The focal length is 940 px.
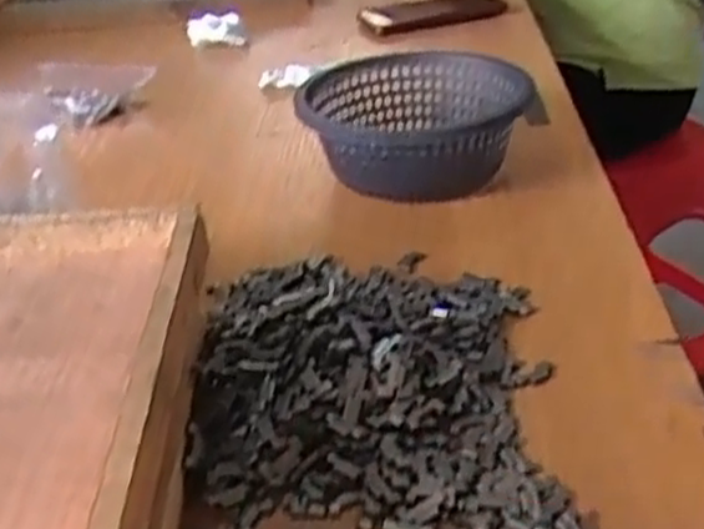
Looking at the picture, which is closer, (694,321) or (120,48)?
(120,48)

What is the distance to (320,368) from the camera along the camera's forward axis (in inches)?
18.24

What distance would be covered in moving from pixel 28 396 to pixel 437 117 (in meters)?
0.464

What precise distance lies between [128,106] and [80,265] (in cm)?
48.0

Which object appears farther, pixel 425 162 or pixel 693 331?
pixel 693 331

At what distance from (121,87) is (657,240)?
35.17 inches

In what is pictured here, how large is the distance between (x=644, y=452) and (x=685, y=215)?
1119 mm

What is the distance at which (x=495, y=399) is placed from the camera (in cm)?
47.0

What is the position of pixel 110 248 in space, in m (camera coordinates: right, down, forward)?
(-0.127, -0.008, 0.500)

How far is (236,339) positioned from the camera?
1.631 ft

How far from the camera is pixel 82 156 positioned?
34.05 inches

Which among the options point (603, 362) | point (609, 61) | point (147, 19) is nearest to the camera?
point (603, 362)

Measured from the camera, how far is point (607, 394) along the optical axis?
47.1 cm

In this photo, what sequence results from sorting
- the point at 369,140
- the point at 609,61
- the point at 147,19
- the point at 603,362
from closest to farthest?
the point at 603,362 → the point at 369,140 → the point at 147,19 → the point at 609,61

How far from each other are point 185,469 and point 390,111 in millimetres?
438

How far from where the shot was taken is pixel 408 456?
429mm

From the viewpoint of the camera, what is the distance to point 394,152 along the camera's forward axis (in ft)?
2.087

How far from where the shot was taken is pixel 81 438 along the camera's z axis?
0.372 meters

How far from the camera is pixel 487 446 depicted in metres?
0.444

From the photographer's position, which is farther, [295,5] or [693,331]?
[693,331]

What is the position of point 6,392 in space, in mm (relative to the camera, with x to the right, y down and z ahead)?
(-145, 54, 402)

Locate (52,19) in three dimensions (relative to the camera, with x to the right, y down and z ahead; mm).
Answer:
(-410, -336, 1310)
